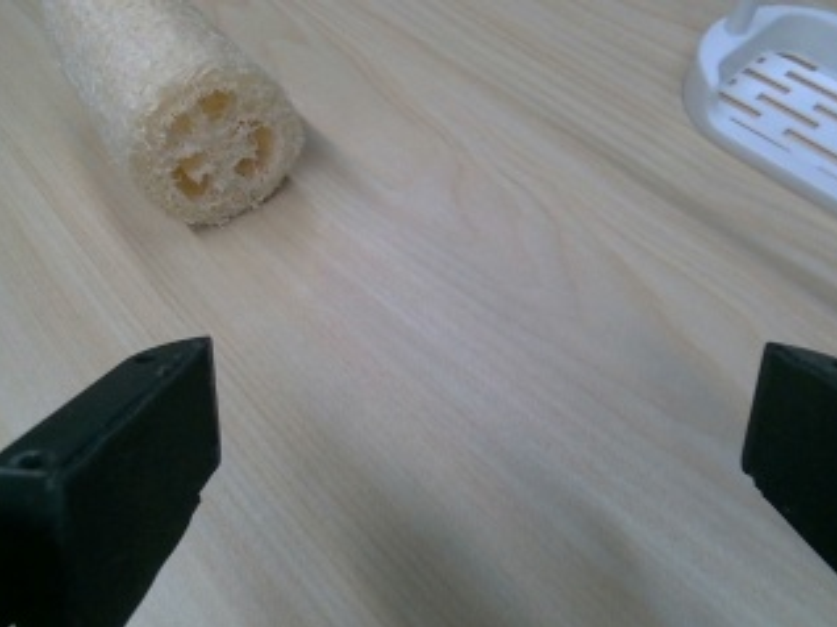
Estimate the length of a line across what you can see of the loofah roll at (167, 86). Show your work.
Actual span ≈ 4.1 cm
Endpoints: (106, 140), (226, 37)
Span in pixels = √((226 - 106)² + (140 - 37)²) = 158 px
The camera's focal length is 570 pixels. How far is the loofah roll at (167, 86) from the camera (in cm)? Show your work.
Depth = focal length · actual span / span in pixels = 570 · 4.1 / 158 = 14.8 cm
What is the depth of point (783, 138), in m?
0.186
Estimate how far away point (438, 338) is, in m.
0.153
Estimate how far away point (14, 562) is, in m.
0.057
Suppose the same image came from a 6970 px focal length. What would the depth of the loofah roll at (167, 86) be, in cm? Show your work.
Depth = focal length · actual span / span in pixels = 6970 · 4.1 / 158 = 180.9 cm
